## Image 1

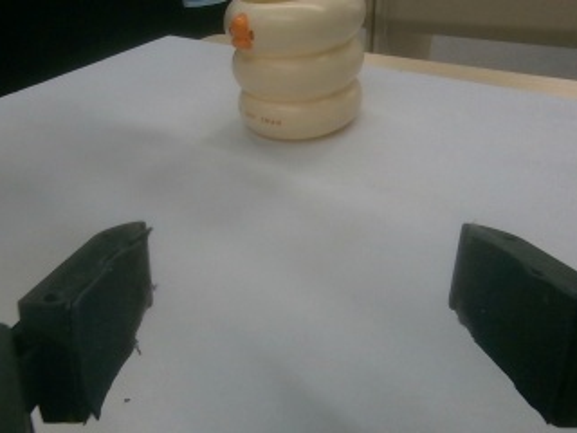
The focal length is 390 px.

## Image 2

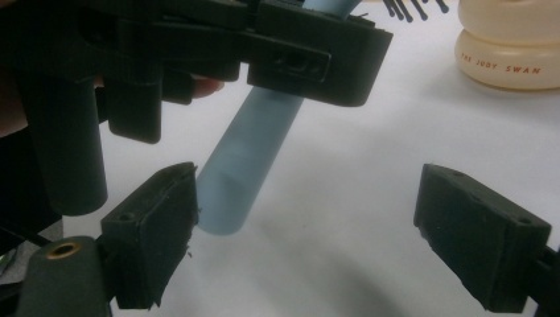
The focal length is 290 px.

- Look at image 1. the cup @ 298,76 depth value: 0.272m
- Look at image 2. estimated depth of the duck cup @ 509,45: 0.189m
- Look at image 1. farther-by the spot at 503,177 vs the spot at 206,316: 0.071m
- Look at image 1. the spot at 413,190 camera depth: 0.254m
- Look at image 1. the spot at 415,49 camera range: 1.768m
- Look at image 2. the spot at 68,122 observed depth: 0.087m
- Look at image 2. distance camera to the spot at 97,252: 0.072m
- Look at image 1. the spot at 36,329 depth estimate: 0.060m
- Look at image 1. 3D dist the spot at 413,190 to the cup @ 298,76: 0.110m
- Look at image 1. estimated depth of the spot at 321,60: 0.270m
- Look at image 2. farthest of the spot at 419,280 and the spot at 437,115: the spot at 437,115
